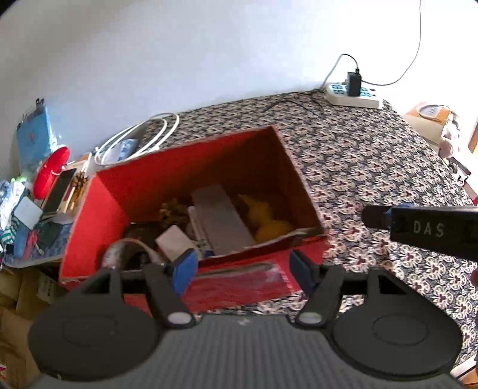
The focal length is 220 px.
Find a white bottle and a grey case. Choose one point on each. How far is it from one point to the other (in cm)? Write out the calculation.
White bottle: pixel (173, 242), depth ≈ 29.9 cm
Grey case: pixel (221, 218), depth ≈ 30.7 cm
Gap across the image ≈ 7.7 cm
Depth gap = 30.7 − 29.9 = 0.8 cm
Straight-line distance = √(gap across the image² + depth gap²) = √(7.7² + 0.8²) = 7.7 cm
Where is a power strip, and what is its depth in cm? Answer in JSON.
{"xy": [354, 101], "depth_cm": 52.9}
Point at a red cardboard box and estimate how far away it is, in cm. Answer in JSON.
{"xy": [99, 215], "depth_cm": 28.3}
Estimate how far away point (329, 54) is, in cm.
54.7
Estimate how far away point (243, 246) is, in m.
0.270
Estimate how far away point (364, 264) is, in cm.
27.5
